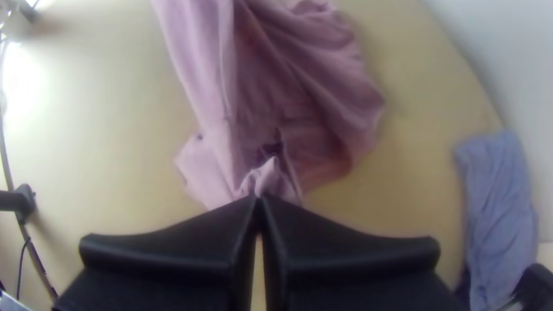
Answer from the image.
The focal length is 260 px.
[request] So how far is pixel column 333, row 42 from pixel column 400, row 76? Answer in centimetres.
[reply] About 11.7 centimeters.
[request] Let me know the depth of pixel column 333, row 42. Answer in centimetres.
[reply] About 29.6 centimeters.
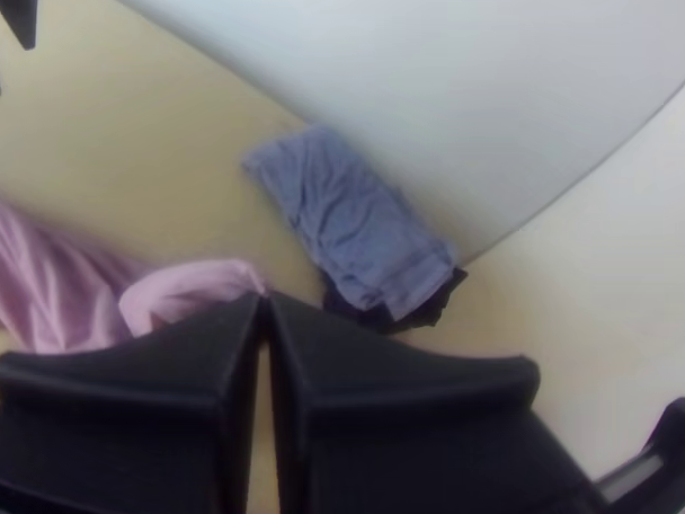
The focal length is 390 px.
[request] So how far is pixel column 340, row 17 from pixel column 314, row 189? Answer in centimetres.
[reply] About 39.1 centimeters.
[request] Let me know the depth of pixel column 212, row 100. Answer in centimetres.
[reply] About 53.3 centimeters.
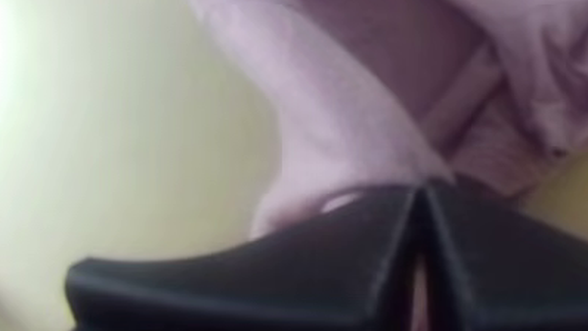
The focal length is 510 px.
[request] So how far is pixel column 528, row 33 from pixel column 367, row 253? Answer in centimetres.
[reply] About 22.4 centimeters.
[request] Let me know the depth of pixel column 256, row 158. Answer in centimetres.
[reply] About 29.1 centimeters.
